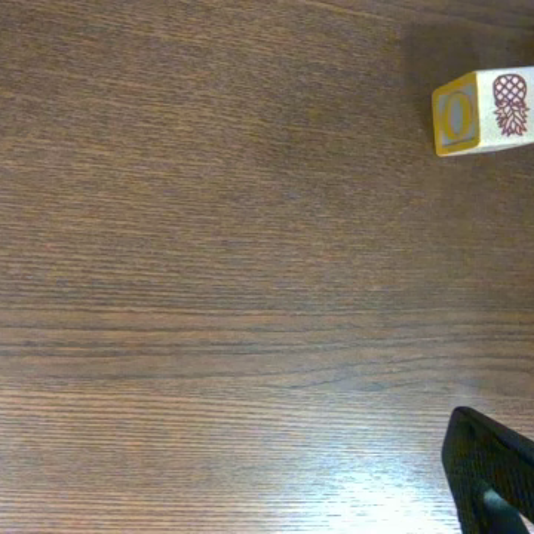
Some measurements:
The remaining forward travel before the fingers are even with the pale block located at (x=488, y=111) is 12.8 centimeters.
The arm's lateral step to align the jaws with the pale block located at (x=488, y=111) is 11.1 centimeters right.
